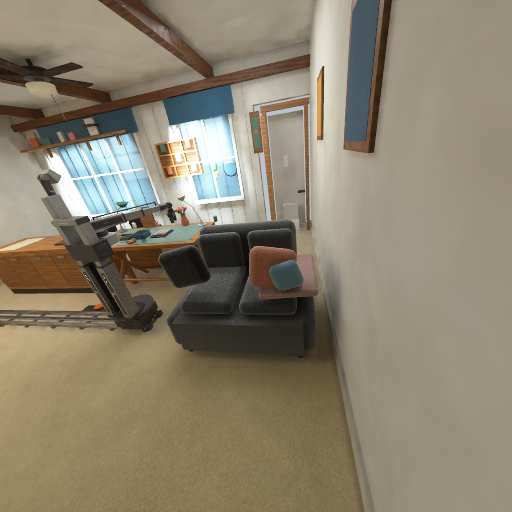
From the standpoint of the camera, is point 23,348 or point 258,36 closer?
point 23,348

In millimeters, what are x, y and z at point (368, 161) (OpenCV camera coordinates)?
(447, -375, 812)

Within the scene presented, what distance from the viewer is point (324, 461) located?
1.185 m

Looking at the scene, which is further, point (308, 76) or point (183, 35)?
point (308, 76)

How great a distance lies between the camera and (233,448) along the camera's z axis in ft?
4.243

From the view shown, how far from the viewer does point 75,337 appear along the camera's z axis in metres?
2.377

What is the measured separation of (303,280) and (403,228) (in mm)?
972

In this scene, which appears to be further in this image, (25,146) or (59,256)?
(25,146)

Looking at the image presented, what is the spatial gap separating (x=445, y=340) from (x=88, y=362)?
276.3cm

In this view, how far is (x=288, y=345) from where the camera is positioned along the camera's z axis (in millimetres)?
1658

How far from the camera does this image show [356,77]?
0.844m

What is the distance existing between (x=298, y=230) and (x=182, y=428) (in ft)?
11.707

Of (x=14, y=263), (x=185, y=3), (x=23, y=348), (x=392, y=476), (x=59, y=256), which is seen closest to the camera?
(x=392, y=476)

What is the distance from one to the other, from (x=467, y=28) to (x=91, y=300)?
3997 millimetres

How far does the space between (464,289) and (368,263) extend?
0.512 metres

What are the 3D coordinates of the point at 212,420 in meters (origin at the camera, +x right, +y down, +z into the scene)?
(-0.307, 1.162, 1.445)

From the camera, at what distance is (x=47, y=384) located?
6.174ft

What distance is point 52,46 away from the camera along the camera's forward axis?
220.9 centimetres

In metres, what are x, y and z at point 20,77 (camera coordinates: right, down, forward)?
(-2.734, -2.073, 2.375)

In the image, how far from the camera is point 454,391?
1.316ft

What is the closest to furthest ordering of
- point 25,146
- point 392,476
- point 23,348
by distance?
point 392,476 → point 23,348 → point 25,146

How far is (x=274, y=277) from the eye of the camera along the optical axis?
4.864ft

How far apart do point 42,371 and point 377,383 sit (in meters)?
2.924
